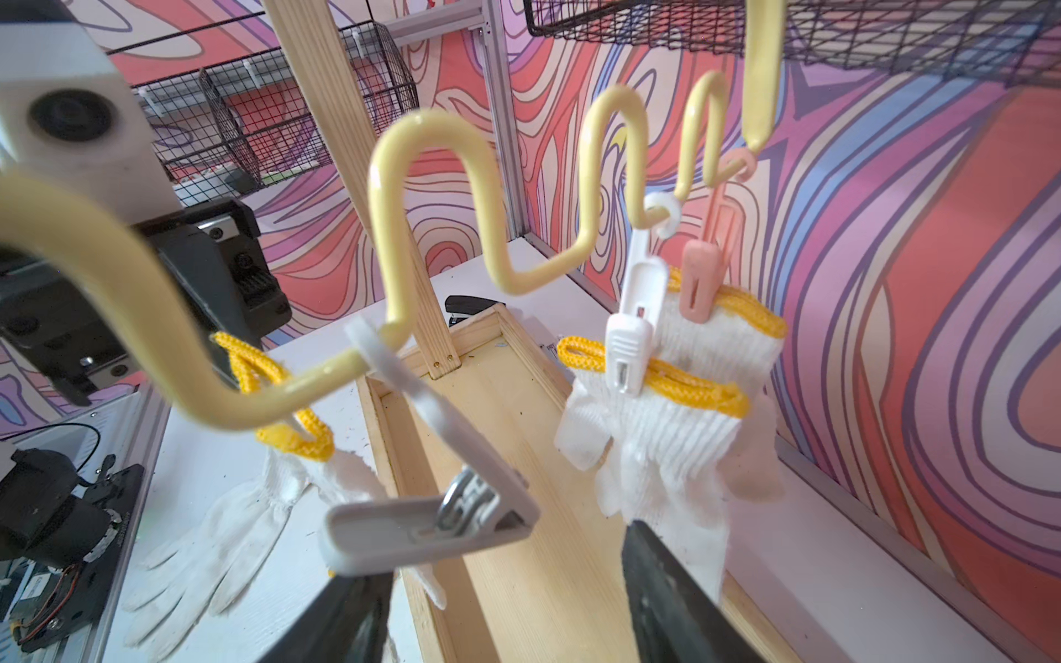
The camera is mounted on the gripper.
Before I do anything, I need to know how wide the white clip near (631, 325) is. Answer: 1.4 centimeters
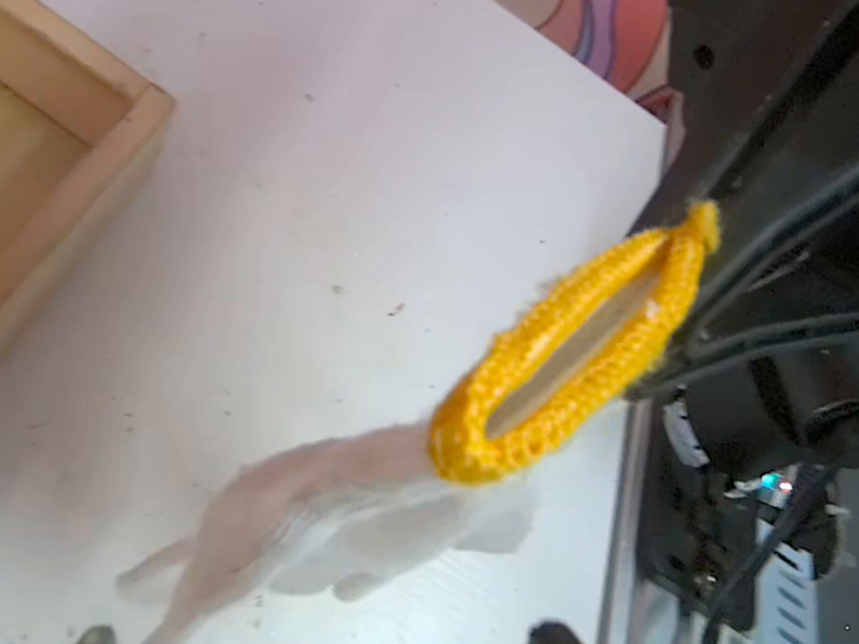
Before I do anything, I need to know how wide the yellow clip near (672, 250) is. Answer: 2.0 centimeters
